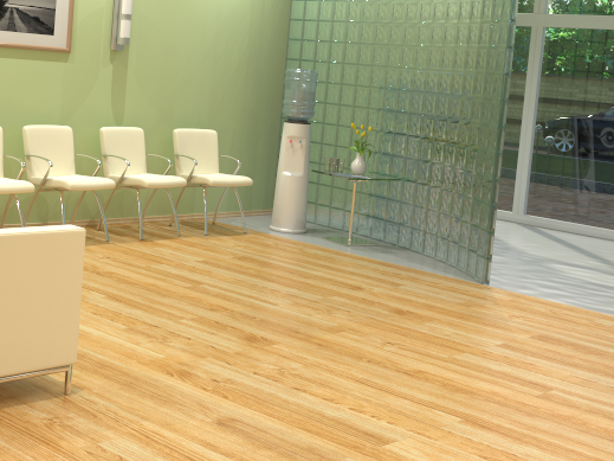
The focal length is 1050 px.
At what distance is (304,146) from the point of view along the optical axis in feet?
31.6

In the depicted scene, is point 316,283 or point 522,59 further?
point 522,59

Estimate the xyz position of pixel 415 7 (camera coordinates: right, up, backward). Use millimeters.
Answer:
(968, 1977, -9265)

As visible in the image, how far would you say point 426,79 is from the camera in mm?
9137

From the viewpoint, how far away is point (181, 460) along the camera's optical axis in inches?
158

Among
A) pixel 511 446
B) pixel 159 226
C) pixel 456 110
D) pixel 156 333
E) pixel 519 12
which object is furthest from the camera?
pixel 519 12

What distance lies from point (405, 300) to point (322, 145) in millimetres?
3349

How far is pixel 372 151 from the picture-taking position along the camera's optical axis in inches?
386

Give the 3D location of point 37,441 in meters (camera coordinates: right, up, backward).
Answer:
(-1.04, -0.81, -4.06)

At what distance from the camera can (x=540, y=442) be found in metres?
4.64

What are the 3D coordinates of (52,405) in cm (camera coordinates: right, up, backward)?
(-108, -74, -447)

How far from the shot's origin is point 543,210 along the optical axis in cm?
1177

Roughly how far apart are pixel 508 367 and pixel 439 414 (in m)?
1.03

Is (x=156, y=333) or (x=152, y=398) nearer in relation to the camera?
(x=152, y=398)

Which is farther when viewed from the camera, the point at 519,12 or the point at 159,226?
the point at 519,12

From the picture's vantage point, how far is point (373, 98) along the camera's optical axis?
32.0 feet

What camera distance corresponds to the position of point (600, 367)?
5.98 metres

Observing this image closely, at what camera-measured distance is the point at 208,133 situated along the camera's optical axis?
9681 mm

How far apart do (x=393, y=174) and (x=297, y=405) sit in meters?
5.00

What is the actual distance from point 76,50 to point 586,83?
561 cm

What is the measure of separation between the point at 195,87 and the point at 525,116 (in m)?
4.05

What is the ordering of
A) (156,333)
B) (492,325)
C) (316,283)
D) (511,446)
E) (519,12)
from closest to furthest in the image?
(511,446)
(156,333)
(492,325)
(316,283)
(519,12)

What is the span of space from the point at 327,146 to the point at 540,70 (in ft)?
9.65
